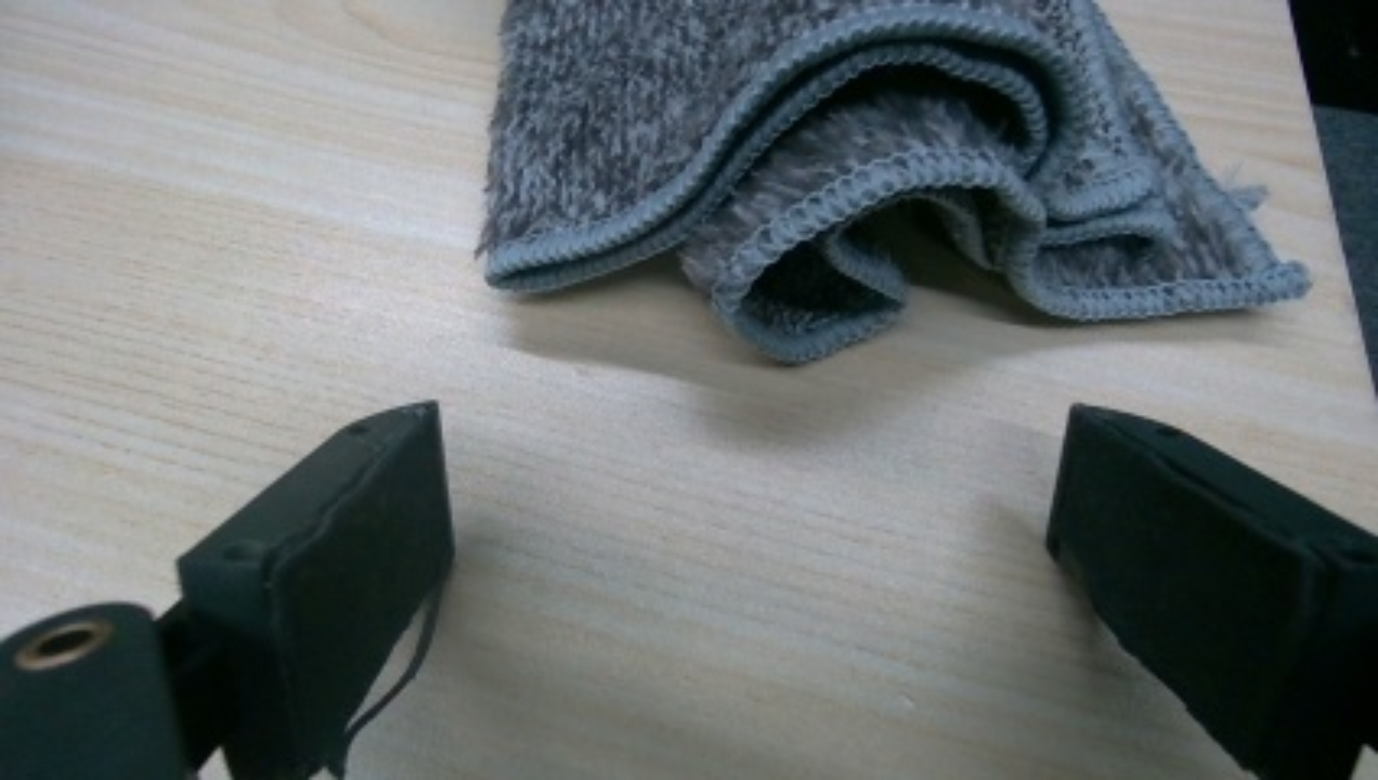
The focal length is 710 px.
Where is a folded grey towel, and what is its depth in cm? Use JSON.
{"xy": [846, 147], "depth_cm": 9.1}
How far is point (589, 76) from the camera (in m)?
0.122
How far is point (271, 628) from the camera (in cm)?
5.5
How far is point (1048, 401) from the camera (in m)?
0.112
